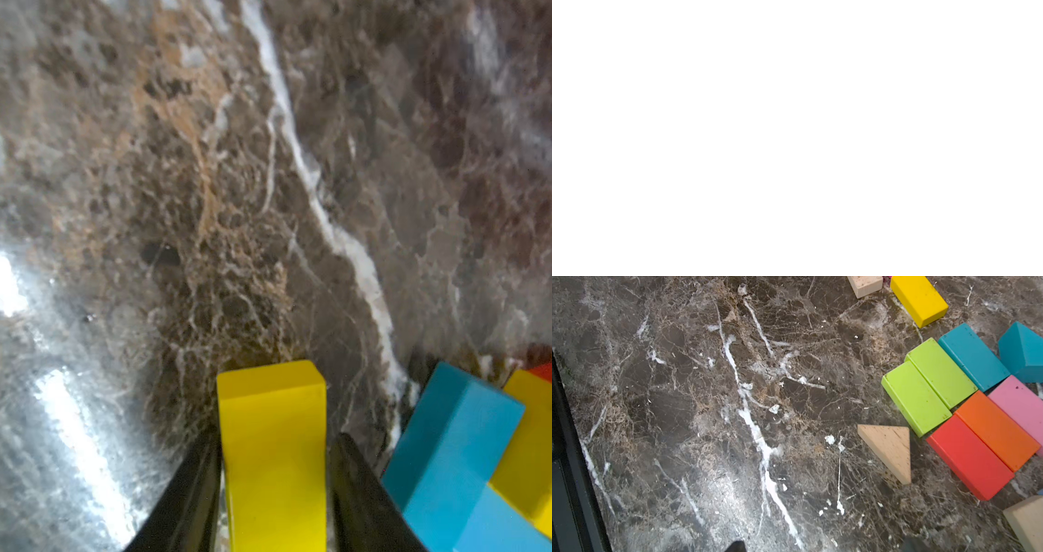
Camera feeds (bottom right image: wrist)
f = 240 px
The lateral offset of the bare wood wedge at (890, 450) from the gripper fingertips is 5 centimeters to the right.
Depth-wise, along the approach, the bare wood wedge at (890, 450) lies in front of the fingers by 9 centimeters.
